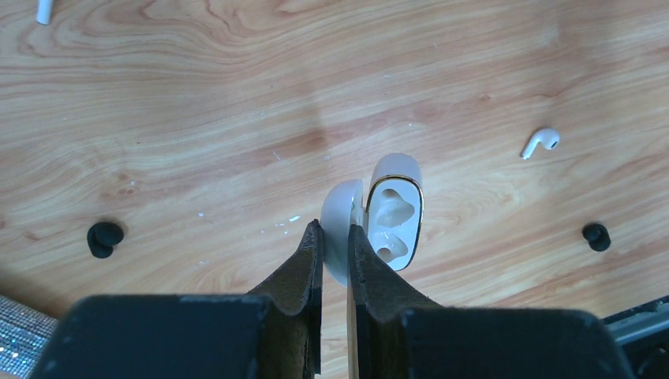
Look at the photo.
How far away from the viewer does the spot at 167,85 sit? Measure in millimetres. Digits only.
227

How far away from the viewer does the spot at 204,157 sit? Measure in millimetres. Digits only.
245

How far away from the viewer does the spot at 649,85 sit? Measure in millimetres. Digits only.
289

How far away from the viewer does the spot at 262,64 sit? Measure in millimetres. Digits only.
234

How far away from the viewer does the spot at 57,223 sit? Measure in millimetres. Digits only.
241

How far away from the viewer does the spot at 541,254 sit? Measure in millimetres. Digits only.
321

